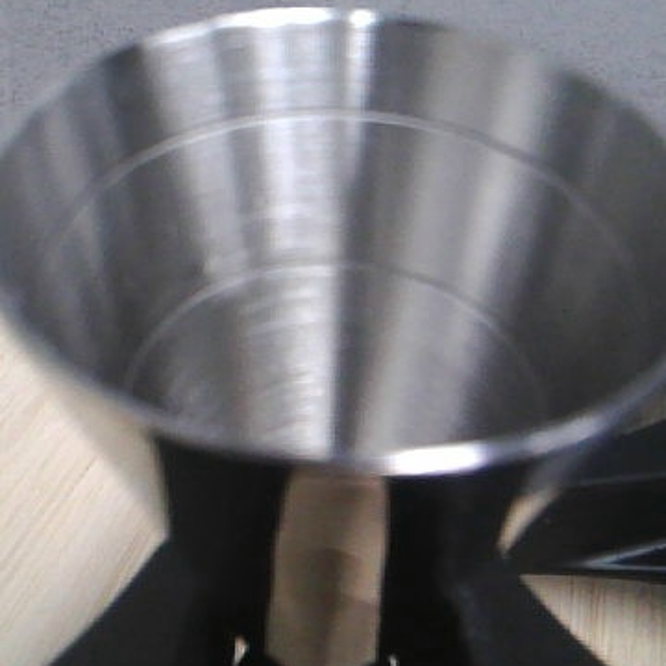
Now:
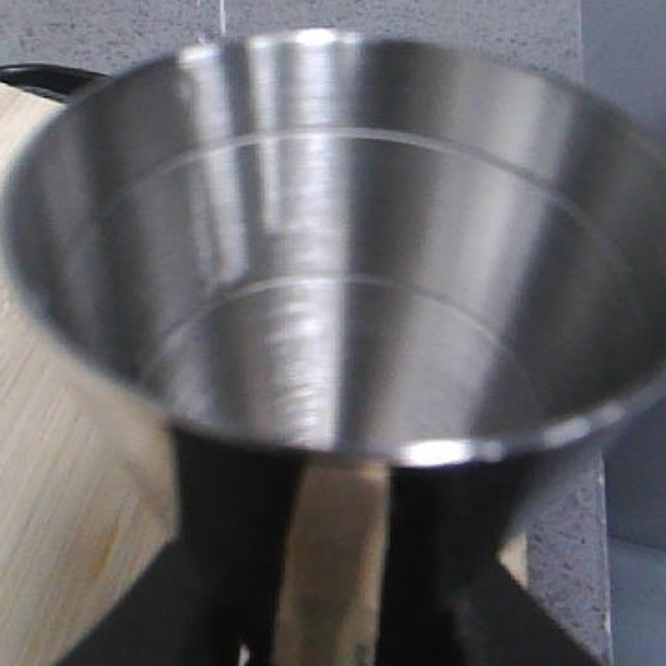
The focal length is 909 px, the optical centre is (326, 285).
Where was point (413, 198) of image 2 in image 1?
moved
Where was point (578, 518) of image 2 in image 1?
out of view
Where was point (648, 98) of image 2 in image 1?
out of view
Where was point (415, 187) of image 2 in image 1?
moved
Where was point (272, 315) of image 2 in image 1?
moved
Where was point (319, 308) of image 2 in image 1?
moved
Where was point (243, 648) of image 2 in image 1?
on the gripper
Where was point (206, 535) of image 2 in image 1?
on the gripper
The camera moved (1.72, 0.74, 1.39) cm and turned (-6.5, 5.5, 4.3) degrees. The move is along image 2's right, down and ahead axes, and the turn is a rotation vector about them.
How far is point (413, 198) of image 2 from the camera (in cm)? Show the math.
Match in image 1: it moved, so can't triangulate
Estimated depth ≈ 9.7 cm
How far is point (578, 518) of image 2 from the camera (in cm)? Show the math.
Match in image 1: out of view, so can't triangulate
Estimated depth ≈ 22.7 cm
